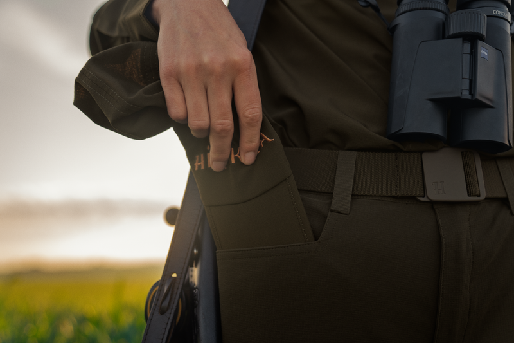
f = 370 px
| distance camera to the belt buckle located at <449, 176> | 31.9 centimetres. |
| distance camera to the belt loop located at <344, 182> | 32.6 centimetres. |
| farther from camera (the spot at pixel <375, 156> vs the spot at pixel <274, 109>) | The spot at pixel <274, 109>. |
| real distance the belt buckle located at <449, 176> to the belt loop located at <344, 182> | 8.9 centimetres. |
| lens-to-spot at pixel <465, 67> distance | 31.2 centimetres. |
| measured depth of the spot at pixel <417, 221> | 31.7 centimetres. |
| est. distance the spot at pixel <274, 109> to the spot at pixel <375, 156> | 11.4 centimetres. |
